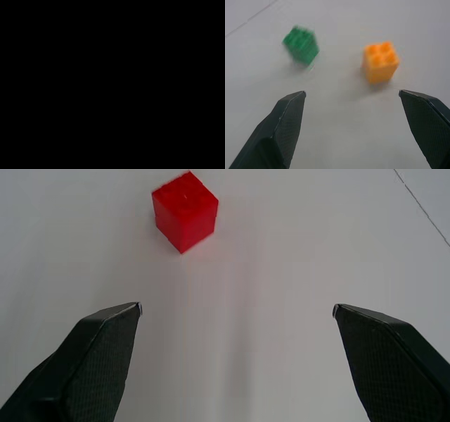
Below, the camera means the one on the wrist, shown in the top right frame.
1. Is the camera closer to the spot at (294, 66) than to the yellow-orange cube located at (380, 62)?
No
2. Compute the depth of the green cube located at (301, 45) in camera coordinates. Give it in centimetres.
16.9 centimetres
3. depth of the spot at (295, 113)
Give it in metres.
0.079 metres
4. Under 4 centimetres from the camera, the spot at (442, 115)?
No
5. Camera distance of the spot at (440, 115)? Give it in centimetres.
6.4 centimetres
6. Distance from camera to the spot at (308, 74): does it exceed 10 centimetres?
Yes
